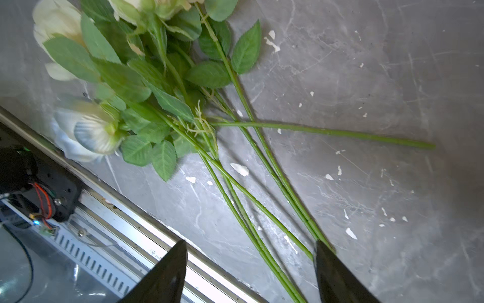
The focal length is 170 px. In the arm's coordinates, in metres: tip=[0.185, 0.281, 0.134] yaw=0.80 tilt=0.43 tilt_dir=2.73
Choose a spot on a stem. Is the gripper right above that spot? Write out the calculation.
Stem: at (414, 143)
Where the gripper would land: (263, 187)
Error right in the picture ≈ 0.168 m
Error up in the picture ≈ 0.056 m
Picture right, in the arm's axes = (cos(yaw), sin(yaw)) = (cos(0.80), sin(0.80)) = (0.697, 0.717)
Picture up, in the arm's axes = (-sin(yaw), cos(yaw)) = (-0.717, 0.697)
Move = error right * picture right + error up * picture up = 0.168 * (0.697, 0.717) + 0.056 * (-0.717, 0.697) = (0.077, 0.159) m
New position = tip + move = (0.185, 0.281) + (0.077, 0.159) = (0.262, 0.440) m
Distance to move = sqrt(0.077^2 + 0.159^2) = 0.177 m
Lined up (within 0.02 m)? 0.177 >= 0.02, so no
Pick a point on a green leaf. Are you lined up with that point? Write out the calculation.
Green leaf: at (244, 56)
Where the gripper would land: (263, 187)
Error right in the picture ≈ -0.023 m
Error up in the picture ≈ 0.146 m
Picture right, in the arm's axes = (cos(yaw), sin(yaw)) = (cos(0.80), sin(0.80)) = (0.697, 0.717)
Picture up, in the arm's axes = (-sin(yaw), cos(yaw)) = (-0.717, 0.697)
Move = error right * picture right + error up * picture up = -0.023 * (0.697, 0.717) + 0.146 * (-0.717, 0.697) = (-0.121, 0.085) m
New position = tip + move = (0.185, 0.281) + (-0.121, 0.085) = (0.064, 0.366) m
Distance to move = sqrt((-0.121)^2 + 0.085^2) = 0.148 m
Lined up (within 0.02 m)? 0.148 >= 0.02, so no
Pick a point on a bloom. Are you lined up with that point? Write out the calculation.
Bloom: at (89, 137)
Where the gripper would land: (263, 187)
Error right in the picture ≈ -0.192 m
Error up in the picture ≈ 0.057 m
Picture right, in the arm's axes = (cos(yaw), sin(yaw)) = (cos(0.80), sin(0.80)) = (0.697, 0.717)
Picture up, in the arm's axes = (-sin(yaw), cos(yaw)) = (-0.717, 0.697)
Move = error right * picture right + error up * picture up = -0.192 * (0.697, 0.717) + 0.057 * (-0.717, 0.697) = (-0.175, -0.098) m
New position = tip + move = (0.185, 0.281) + (-0.175, -0.098) = (0.010, 0.183) m
Distance to move = sqrt((-0.175)^2 + (-0.098)^2) = 0.201 m
Lined up (within 0.02 m)? 0.201 >= 0.02, so no
